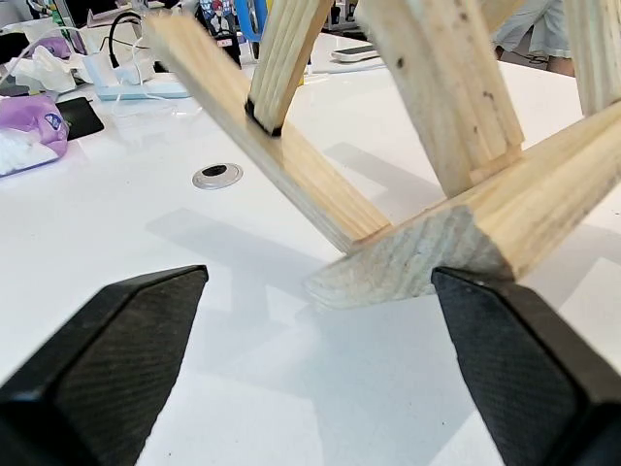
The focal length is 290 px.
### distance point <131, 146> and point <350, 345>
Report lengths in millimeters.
About 455 millimeters.

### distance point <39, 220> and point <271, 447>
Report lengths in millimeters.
About 346 millimeters.

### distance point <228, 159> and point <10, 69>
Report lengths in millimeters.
About 700 millimeters.

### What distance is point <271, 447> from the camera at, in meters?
The camera is 0.149 meters from point <271, 447>.

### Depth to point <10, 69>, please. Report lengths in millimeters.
Its depth is about 644 millimeters.

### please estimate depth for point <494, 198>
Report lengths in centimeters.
About 8.8 centimeters.

